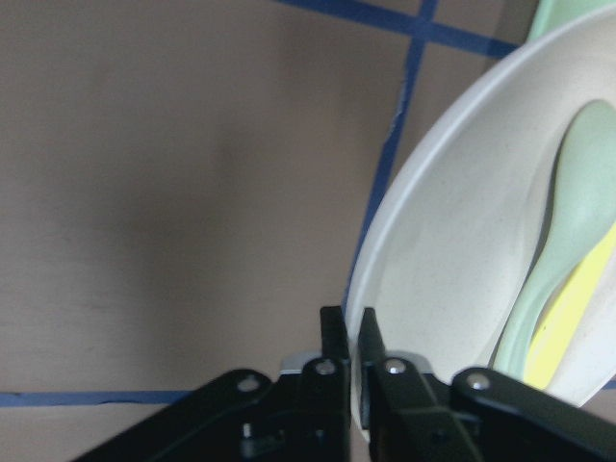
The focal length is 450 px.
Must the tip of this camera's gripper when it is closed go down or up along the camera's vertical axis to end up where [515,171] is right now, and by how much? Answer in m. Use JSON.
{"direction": "up", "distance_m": 0.061}

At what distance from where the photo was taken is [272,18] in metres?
0.228

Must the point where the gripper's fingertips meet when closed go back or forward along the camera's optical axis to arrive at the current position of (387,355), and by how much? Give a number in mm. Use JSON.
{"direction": "back", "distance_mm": 35}

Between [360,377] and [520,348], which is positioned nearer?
[360,377]

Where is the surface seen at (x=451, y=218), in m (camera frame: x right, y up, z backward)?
(0.051, 0.004, -0.168)

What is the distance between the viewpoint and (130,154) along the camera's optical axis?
232 millimetres

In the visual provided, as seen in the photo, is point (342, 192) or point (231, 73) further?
point (342, 192)

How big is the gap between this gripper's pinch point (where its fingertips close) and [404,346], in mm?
37

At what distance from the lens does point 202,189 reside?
9.75 inches

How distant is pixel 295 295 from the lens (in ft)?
0.937

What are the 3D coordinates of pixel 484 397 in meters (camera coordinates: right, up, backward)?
(0.039, -0.039, -0.103)

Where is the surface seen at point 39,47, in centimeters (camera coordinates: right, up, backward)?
(-12.7, 8.4, -20.6)

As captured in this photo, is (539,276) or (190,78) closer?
(539,276)

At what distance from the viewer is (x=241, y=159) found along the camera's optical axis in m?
0.247

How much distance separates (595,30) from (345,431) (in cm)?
14.6

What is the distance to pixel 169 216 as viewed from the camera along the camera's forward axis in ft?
0.814

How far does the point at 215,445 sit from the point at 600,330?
0.738 feet

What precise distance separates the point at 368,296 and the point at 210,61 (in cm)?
15.2

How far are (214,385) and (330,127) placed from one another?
17.9 centimetres

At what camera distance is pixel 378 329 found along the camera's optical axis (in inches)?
5.64

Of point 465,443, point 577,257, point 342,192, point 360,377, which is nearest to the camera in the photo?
point 465,443

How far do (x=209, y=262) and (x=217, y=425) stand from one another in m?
0.171

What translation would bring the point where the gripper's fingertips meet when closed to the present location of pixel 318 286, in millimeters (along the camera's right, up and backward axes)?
(-10, 2, -128)

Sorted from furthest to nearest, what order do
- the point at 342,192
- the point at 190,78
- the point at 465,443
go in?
1. the point at 342,192
2. the point at 190,78
3. the point at 465,443

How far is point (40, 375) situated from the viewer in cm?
26.0

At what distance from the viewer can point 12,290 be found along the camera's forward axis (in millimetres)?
240

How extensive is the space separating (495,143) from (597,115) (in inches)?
2.15
